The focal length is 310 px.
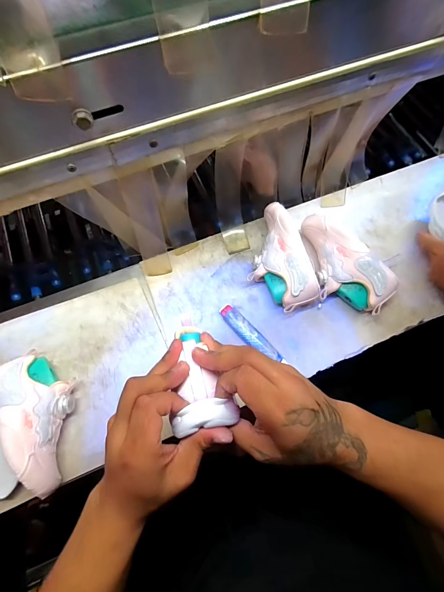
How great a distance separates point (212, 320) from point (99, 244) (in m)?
0.296

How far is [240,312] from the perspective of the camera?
1.700 feet

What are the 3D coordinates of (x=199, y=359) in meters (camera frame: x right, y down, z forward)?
(-0.021, 0.060, 0.289)

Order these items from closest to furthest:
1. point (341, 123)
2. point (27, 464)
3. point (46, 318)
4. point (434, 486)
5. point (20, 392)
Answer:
point (434, 486)
point (27, 464)
point (20, 392)
point (341, 123)
point (46, 318)

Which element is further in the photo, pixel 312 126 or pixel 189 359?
pixel 312 126

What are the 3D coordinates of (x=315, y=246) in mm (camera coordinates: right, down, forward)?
(162, -86, 537)

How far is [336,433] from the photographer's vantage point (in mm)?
275

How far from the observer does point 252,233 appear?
576 millimetres

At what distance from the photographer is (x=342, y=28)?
590 mm

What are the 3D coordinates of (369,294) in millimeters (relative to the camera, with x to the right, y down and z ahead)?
(231, -2, 482)

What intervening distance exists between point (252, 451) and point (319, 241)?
1.176 ft

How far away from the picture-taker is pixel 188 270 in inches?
21.56

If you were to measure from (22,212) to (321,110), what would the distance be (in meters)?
0.608

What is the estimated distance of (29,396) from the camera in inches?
16.52

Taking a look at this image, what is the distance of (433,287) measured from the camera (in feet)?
1.701

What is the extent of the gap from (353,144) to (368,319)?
0.303 metres

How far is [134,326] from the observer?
1.680 feet

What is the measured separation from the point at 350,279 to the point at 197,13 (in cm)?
38.9

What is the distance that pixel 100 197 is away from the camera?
1.346 feet

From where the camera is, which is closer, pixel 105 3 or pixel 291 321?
pixel 105 3

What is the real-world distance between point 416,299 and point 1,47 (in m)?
0.617

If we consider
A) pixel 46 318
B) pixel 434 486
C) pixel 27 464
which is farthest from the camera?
pixel 46 318

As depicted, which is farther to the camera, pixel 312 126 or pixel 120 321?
pixel 120 321
